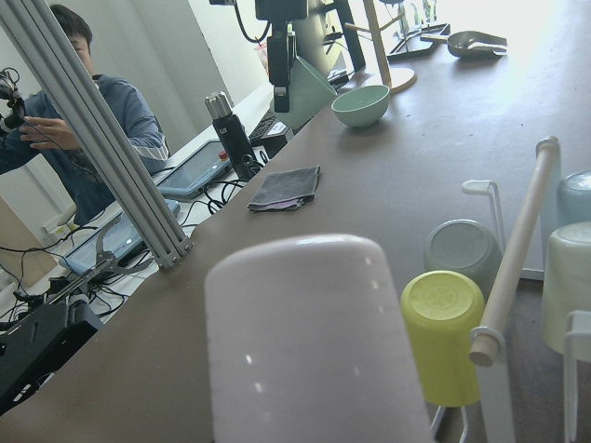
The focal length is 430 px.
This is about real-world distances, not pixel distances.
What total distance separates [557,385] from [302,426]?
39.4 cm

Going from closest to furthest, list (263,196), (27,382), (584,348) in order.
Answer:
(584,348), (27,382), (263,196)

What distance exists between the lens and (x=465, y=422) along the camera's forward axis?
1.278 ft

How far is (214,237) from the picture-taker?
813 mm

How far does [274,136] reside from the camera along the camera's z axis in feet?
4.077

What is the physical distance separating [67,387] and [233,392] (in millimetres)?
628

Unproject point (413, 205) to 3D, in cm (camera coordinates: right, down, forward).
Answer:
(18.8, -2.6, 68.6)

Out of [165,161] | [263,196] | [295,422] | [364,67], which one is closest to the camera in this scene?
[295,422]

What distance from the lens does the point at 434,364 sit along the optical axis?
1.009 feet

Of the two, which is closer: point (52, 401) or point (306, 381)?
point (306, 381)

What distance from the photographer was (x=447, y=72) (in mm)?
1083

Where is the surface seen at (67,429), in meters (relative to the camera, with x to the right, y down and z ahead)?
(-0.291, 0.266, 0.548)

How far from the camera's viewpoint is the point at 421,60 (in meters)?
1.216

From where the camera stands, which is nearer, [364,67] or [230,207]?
[230,207]

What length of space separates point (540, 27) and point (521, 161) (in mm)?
644

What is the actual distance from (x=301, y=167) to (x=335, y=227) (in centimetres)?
25.8

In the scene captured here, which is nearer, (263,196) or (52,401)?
(52,401)

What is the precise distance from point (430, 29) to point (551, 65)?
0.551m

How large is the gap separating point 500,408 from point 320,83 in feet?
1.579

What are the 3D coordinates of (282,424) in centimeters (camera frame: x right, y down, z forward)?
(-0.3, 4.6, 9.8)

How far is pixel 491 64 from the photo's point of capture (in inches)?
40.39

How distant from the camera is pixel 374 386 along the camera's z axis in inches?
4.03

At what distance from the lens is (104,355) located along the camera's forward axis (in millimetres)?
645
